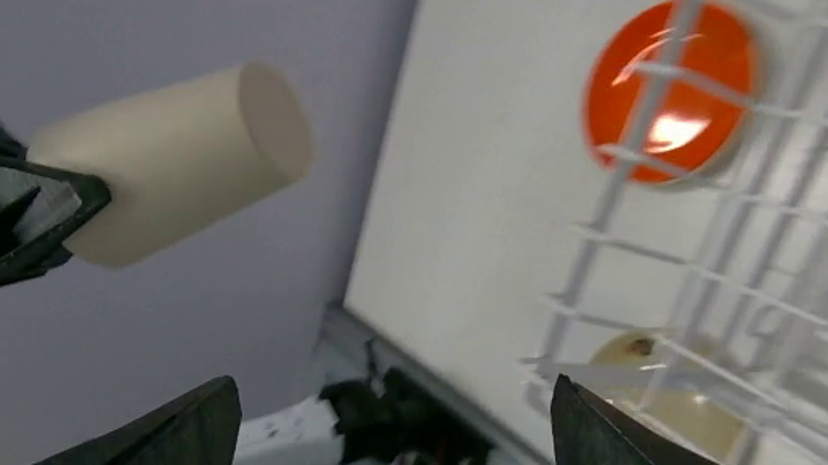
Operator: Identify whether the dish rack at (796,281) is left or right of the gripper in the image.
Robot: Hmm, right.
Operator: Tell me whether the jaws would still fall short of the dish rack once pushed 0.4 metres along their axis.
Robot: No
